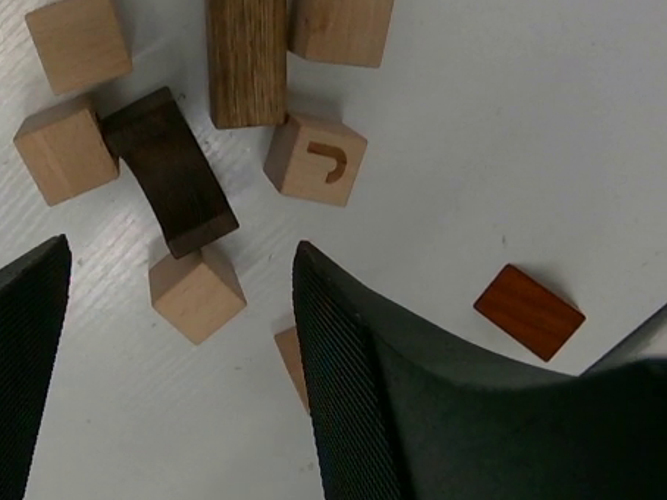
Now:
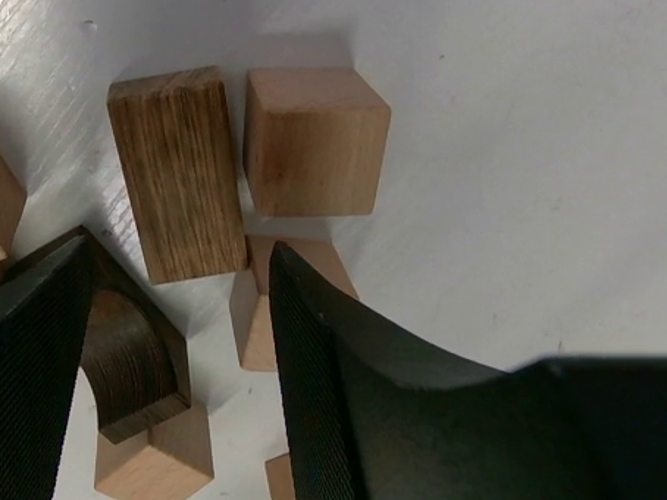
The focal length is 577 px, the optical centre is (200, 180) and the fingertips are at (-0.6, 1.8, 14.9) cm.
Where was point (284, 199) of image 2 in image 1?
[324, 46]
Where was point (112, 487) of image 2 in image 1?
[167, 304]
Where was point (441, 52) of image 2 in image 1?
out of view
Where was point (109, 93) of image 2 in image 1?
out of view
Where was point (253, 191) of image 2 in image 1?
[298, 50]
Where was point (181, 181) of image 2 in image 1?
[250, 42]
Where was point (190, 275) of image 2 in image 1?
[245, 123]
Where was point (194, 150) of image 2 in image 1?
[261, 20]
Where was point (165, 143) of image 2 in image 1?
[243, 11]
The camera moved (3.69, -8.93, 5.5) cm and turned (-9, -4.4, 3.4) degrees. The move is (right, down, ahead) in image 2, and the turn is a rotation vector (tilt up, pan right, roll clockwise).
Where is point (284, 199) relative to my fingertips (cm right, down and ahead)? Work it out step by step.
Match in image 1: (324, 46)
Lens distortion: small
With the camera's turn undone = (324, 46) rotated by (9, 4.4, -3.4) degrees = (368, -67)
Parallax in y = -67 - 199 = -266 px
Pixels from centre = -67 - 180 = -247 px
Depth = (focal length · move down - pixels from centre · move ahead) / parallax = (577 · (-8.93) - (-247) · 5.5) / (-266) = (-5152.61 - (-1358.5)) / (-266) = -3794.11 / (-266) = 14.3 cm
Right of the camera = (x - centre x) · depth / focal length = (284 - 200) · 14.3 / 577 = 2.1 cm
Down from the camera = (y - centre y) · depth / focal length = (199 - 180) · 14.3 / 577 = 0.5 cm
Offset = (right, down, depth) - fingertips = (2.1, 0.5, 14.3) - (-0.6, 1.8, 14.9) = (2.7, -1.3, -0.6) cm
Between the fingers? maybe
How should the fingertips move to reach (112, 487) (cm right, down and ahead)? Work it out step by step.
Match in image 1: (167, 304)
Lens distortion: small
With the camera's turn undone = (167, 304) rotated by (9, 4.4, -3.4) degrees = (216, 212)
Parallax in y = 212 - 487 = -275 px
Pixels from centre = 212 - 180 = 32 px
Depth = (focal length · move down - pixels from centre · move ahead) / parallax = (577 · (-8.93) - 32 · 5.5) / (-275) = (-5152.61 - 176) / (-275) = -5328.61 / (-275) = 19.4 cm
Right of the camera = (x - centre x) · depth / focal length = (112 - 200) · 19.4 / 577 = -3.0 cm
Down from the camera = (y - centre y) · depth / focal length = (487 - 180) · 19.4 / 577 = 10.3 cm
Offset = (right, down, depth) - fingertips = (-3.0, 10.3, 19.4) - (-0.6, 1.8, 14.9) = (-2.4, 8.5, 4.5) cm
Between the fingers? no
